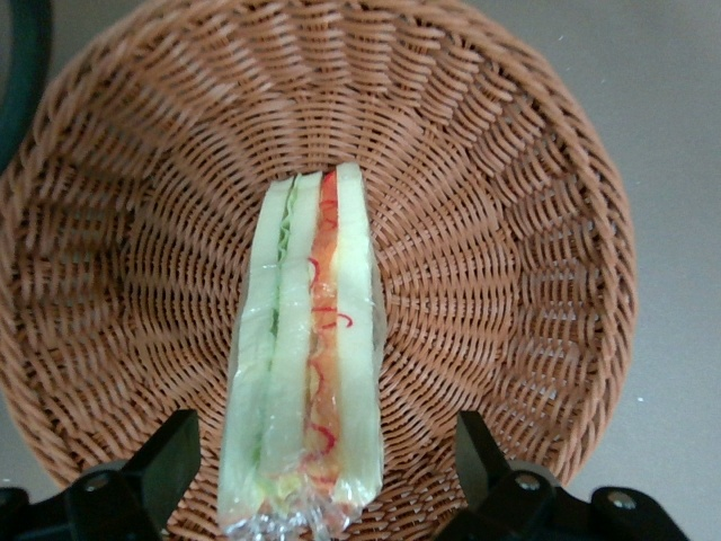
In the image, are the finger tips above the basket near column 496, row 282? No.
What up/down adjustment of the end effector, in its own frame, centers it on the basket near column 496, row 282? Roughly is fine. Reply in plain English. The gripper's vertical error to the basket near column 496, row 282, expressed in its own frame, is 4 cm up.
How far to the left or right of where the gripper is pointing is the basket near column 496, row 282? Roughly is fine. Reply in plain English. The left/right displacement of the basket near column 496, row 282 relative to the tool tip is 8 cm to the right.
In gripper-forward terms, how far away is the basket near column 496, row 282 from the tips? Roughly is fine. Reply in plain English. Moving straight along its axis, the tool tip reaches the level of the basket near column 496, row 282 after 8 cm.
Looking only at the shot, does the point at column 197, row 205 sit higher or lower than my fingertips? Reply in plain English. In the shot, the point at column 197, row 205 appears higher than the fingertips.
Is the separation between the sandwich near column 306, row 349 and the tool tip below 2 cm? no
